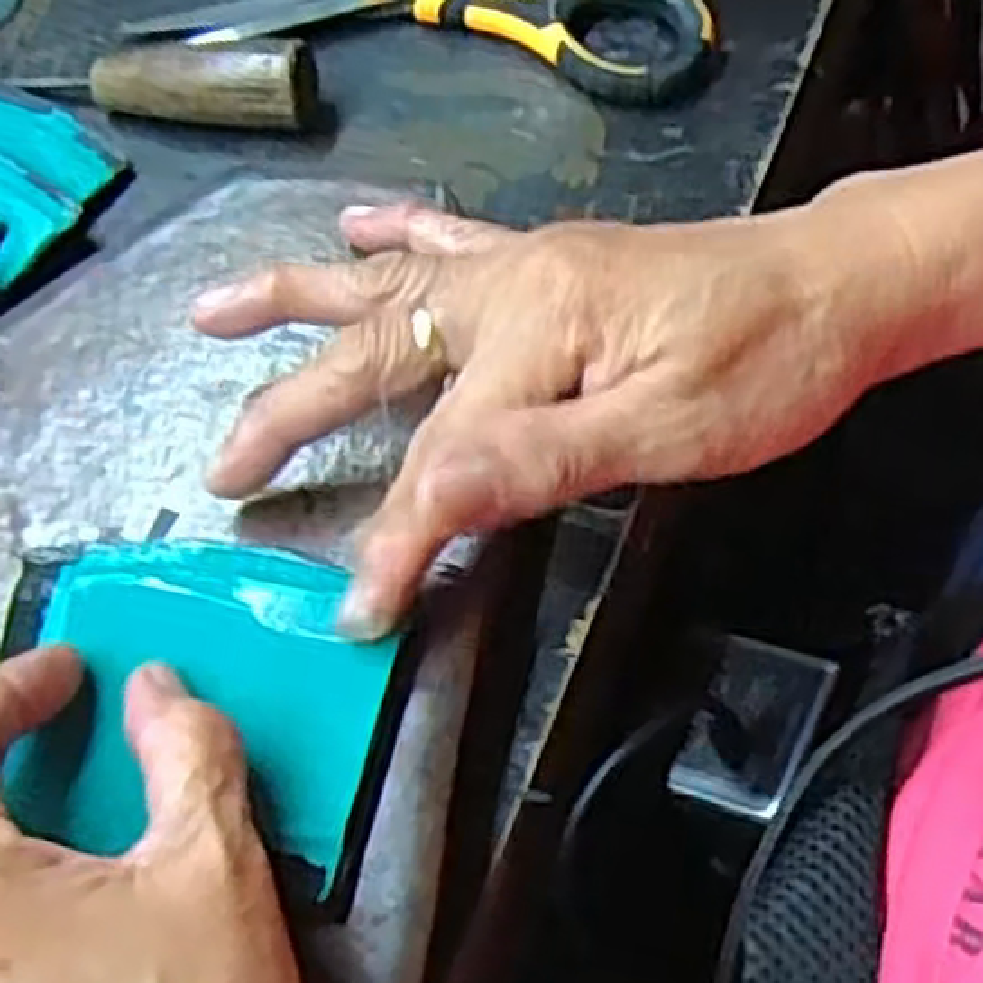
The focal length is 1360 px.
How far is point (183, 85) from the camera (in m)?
0.41
